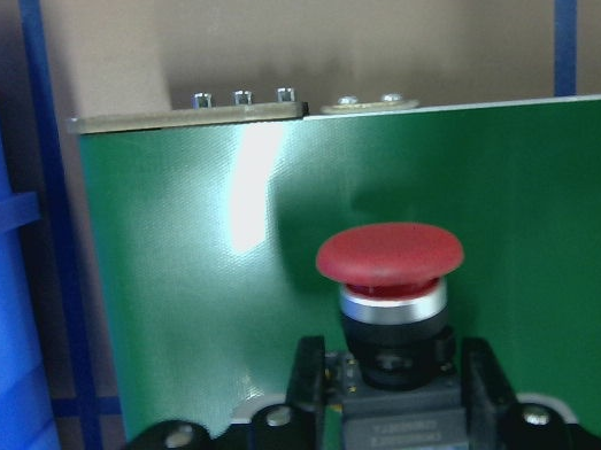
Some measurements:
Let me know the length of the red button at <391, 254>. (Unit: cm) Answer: Approximately 4.3 centimetres
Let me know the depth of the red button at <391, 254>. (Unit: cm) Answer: Approximately 15.4 centimetres
